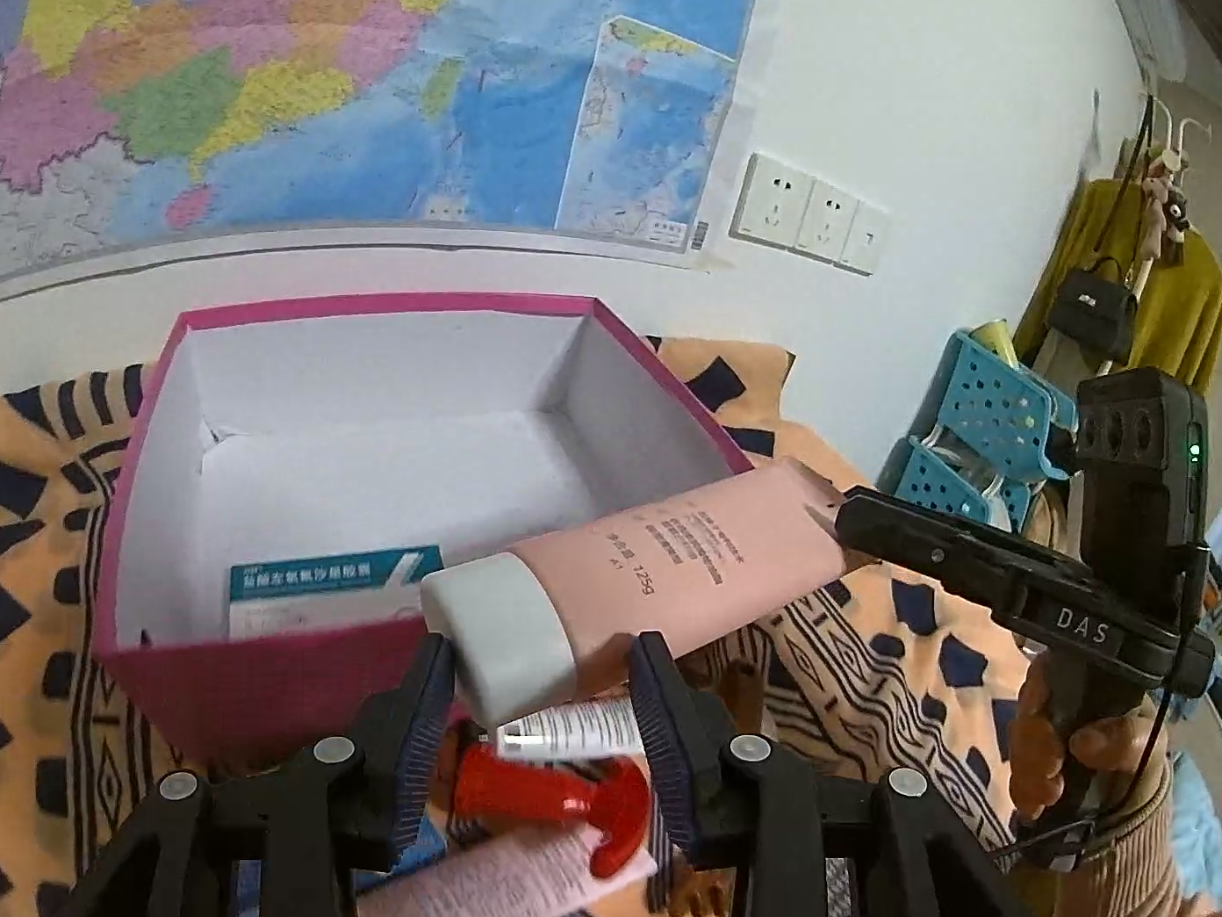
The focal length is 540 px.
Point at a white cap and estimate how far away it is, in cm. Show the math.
Pixel: (490, 605)
Edges: (464, 564), (537, 709)
Apparent size = √((537 - 464)² + (709 - 564)²) = 162 px
Real size ≈ 3.7 cm
Depth = focal length × real size / apparent size = 540 × 3.7 / 162 = 12.3 cm
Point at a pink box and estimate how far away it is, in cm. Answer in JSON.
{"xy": [354, 423], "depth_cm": 37.5}
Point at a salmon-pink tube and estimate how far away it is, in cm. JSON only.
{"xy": [543, 617], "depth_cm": 11.9}
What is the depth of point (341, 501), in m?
0.326
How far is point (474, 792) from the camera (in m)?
0.193
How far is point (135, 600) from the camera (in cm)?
16.3
